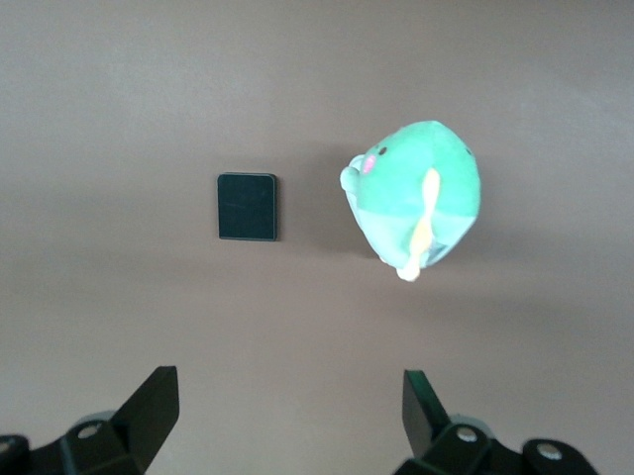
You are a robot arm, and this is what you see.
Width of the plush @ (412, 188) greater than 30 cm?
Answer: nope
